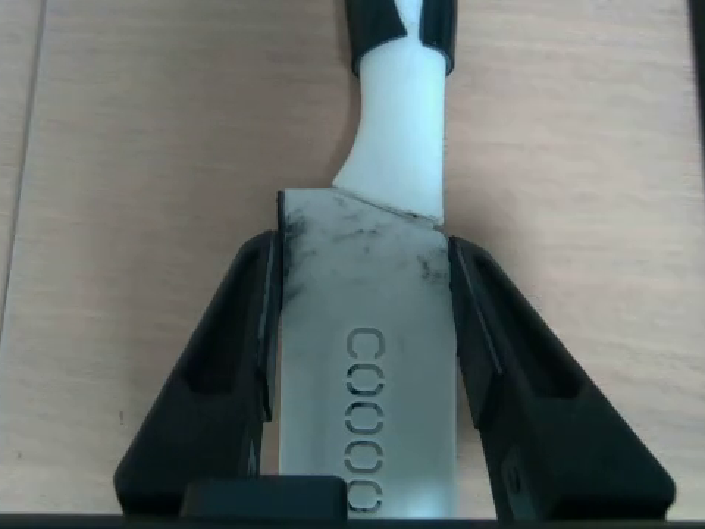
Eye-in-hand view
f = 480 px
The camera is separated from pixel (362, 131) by 13.9 cm.
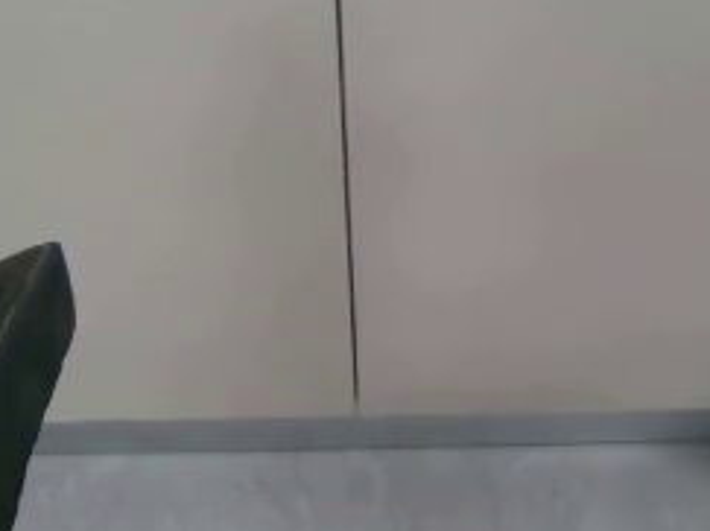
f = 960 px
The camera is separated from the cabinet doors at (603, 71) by 61.3 cm.
